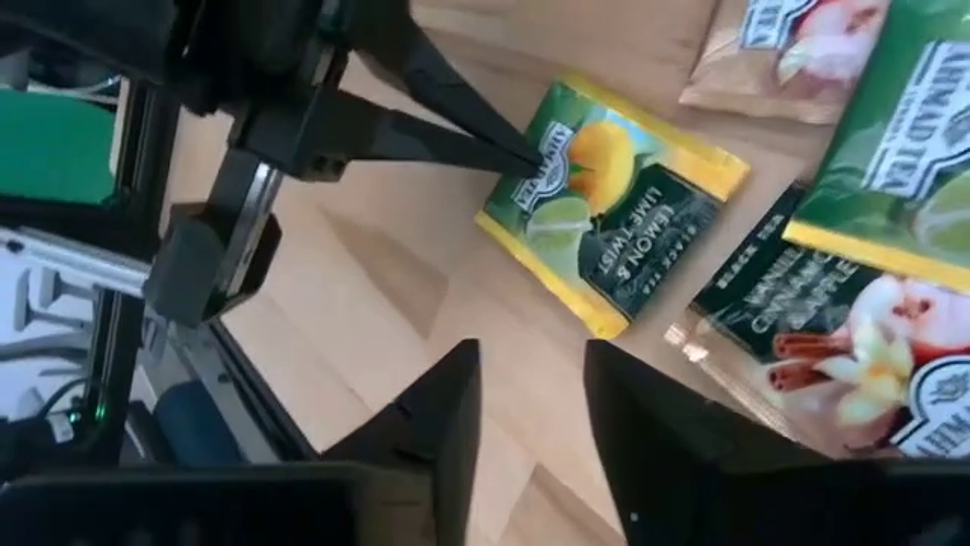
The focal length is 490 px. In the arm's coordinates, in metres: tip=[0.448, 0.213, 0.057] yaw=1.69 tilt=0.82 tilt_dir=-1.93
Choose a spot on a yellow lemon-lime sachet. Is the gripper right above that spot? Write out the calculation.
Yellow lemon-lime sachet: pixel (597, 222)
Spot straight below the gripper: (658, 331)
Offset right in the picture ≈ -0.021 m
Offset up in the picture ≈ 0.035 m
Picture right, in the arm's axes = (cos(yaw), sin(yaw)) = (cos(1.69), sin(1.69)) = (-0.119, 0.993)
Picture up, in the arm's axes = (-sin(yaw), cos(yaw)) = (-0.993, -0.119)
Move = offset right · picture right + offset up · picture up = -0.021 · (-0.119, 0.993) + 0.035 · (-0.993, -0.119) = (-0.032, -0.025) m
Goal = tip + move = (0.448, 0.213) + (-0.032, -0.025) = (0.416, 0.188) m
Distance to move = √((-0.032)² + (-0.025)²) = 0.041 m
Lined up (within 0.02 m)? 0.041 ≥ 0.02, so no
